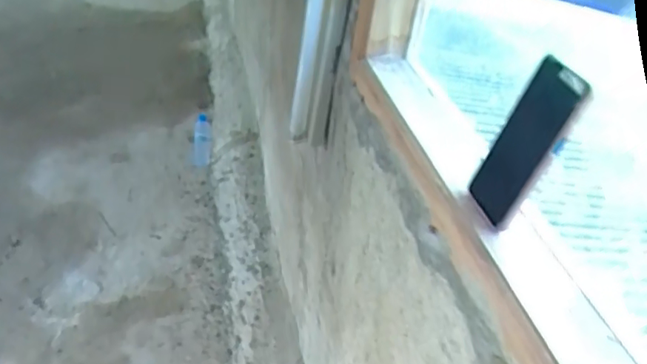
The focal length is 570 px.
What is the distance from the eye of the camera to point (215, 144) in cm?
222.3

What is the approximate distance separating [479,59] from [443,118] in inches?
5.53

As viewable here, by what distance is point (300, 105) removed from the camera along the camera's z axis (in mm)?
1036

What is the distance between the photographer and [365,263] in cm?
90.1

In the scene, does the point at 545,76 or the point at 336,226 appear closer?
the point at 545,76

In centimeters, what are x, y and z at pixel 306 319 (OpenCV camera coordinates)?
(-4.2, 34.9, 144.9)

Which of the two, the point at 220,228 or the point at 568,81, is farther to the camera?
the point at 220,228

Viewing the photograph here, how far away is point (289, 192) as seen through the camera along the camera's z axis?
1.602m

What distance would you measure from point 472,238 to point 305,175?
0.866 metres

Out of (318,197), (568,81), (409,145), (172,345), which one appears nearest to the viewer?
(568,81)

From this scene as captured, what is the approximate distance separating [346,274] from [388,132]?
34.7 centimetres

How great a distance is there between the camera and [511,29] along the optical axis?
0.934m

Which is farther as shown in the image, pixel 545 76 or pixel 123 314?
pixel 123 314

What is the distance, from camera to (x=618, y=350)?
18.30 inches

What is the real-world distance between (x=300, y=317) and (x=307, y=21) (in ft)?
2.812

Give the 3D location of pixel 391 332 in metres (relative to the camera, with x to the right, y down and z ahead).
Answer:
(0.096, 0.213, 0.807)

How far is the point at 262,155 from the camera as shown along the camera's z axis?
7.009 feet

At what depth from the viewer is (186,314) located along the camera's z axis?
1.733 meters

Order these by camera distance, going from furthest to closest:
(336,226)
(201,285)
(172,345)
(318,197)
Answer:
(201,285), (172,345), (318,197), (336,226)

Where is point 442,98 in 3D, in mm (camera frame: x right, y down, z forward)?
(178, -126, 855)

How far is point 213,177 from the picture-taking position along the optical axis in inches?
84.87

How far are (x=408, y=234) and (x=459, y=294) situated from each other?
0.490 ft

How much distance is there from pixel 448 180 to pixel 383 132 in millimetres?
197
